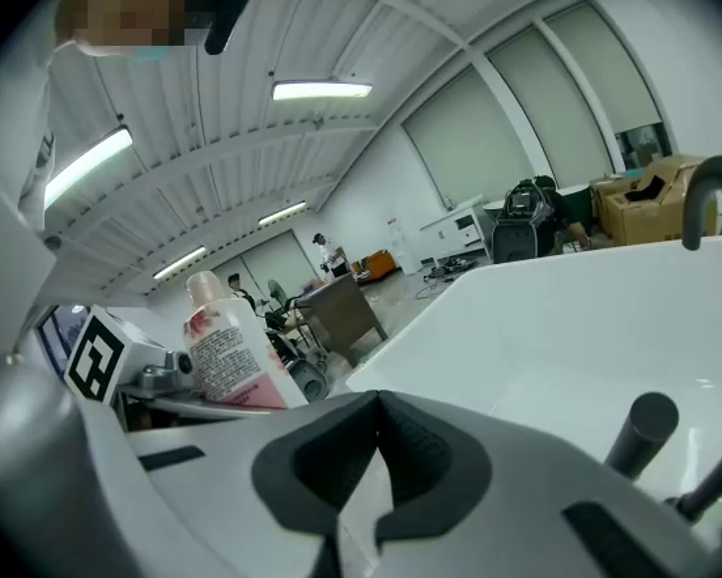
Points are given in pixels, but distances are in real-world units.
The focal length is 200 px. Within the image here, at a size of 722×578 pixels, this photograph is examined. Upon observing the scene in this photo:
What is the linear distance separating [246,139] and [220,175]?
2.733 ft

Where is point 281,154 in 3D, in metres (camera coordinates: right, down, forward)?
(-1.367, -2.265, 2.891)

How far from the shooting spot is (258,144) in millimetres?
2101

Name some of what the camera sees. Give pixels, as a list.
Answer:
- bathtub (572, 341)
- bottle (225, 341)

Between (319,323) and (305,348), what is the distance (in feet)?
5.213

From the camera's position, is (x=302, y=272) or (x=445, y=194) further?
(x=302, y=272)

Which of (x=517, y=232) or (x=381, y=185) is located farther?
(x=381, y=185)

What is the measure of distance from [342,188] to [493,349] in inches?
208.49

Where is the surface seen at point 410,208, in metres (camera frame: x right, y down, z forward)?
(0.980, -1.645, 3.772)

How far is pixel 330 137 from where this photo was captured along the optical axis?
309.6cm

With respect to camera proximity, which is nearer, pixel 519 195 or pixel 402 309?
pixel 519 195

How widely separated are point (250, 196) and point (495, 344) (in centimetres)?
453.8

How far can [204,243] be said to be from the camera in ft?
12.835

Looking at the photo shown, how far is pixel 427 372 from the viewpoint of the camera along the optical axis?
2.037 ft

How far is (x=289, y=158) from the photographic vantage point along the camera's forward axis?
10.278ft

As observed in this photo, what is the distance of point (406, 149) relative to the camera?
315.0cm

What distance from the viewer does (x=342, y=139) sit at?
3.299 metres

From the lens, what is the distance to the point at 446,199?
10.026ft
